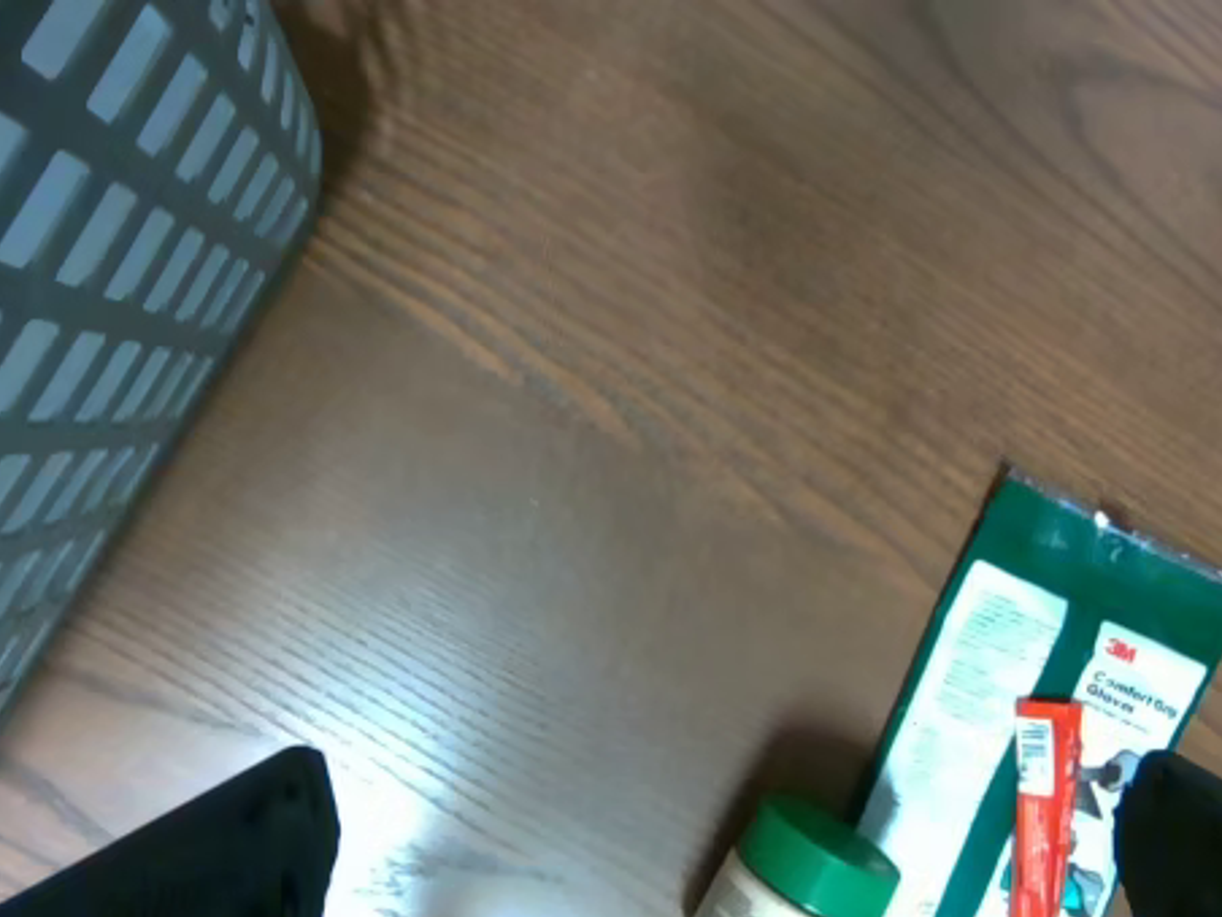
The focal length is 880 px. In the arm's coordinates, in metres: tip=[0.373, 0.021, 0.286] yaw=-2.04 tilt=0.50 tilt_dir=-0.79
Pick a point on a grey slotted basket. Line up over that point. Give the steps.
Grey slotted basket: pixel (85, 147)
Where the gripper would land: (599, 573)
Gap right in the picture ≈ -0.119 m
Gap up in the picture ≈ 0.107 m
Picture right, in the arm's axes = (cos(yaw), sin(yaw)) = (cos(-2.04), sin(-2.04)) = (-0.452, -0.892)
Picture up, in the arm's axes = (-sin(yaw), cos(yaw)) = (0.892, -0.452)
Move = gap right * picture right + gap up * picture up = -0.119 * (-0.452, -0.892) + 0.107 * (0.892, -0.452) = (0.149, 0.058) m
Target = tip + move = (0.373, 0.021) + (0.149, 0.058) = (0.522, 0.079) m
Distance to move = sqrt(0.149^2 + 0.058^2) = 0.160 m
Lined up before moving (within 0.02 m)? 0.160 >= 0.02, so no
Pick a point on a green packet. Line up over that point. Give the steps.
Green packet: pixel (1088, 618)
Where the gripper would land: (599, 573)
Gap right in the picture ≈ 0.227 m
Gap up in the picture ≈ -0.021 m
Picture right, in the arm's axes = (cos(yaw), sin(yaw)) = (cos(-2.04), sin(-2.04)) = (-0.452, -0.892)
Picture up, in the arm's axes = (-sin(yaw), cos(yaw)) = (0.892, -0.452)
Move = gap right * picture right + gap up * picture up = 0.227 * (-0.452, -0.892) + (-0.021) * (0.892, -0.452) = (-0.121, -0.193) m
Target = tip + move = (0.373, 0.021) + (-0.121, -0.193) = (0.252, -0.172) m
Distance to move = sqrt((-0.121)^2 + (-0.193)^2) = 0.228 m
Lined up before moving (within 0.02 m)? 0.228 >= 0.02, so no
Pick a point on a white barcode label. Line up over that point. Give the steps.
White barcode label: pixel (1034, 745)
Where the gripper would land: (599, 573)
Gap right in the picture ≈ 0.196 m
Gap up in the picture ≈ -0.078 m
Picture right, in the arm's axes = (cos(yaw), sin(yaw)) = (cos(-2.04), sin(-2.04)) = (-0.452, -0.892)
Picture up, in the arm's axes = (-sin(yaw), cos(yaw)) = (0.892, -0.452)
Move = gap right * picture right + gap up * picture up = 0.196 * (-0.452, -0.892) + (-0.078) * (0.892, -0.452) = (-0.158, -0.140) m
Target = tip + move = (0.373, 0.021) + (-0.158, -0.140) = (0.215, -0.119) m
Distance to move = sqrt((-0.158)^2 + (-0.140)^2) = 0.211 m
Lined up before moving (within 0.02 m)? 0.211 >= 0.02, so no
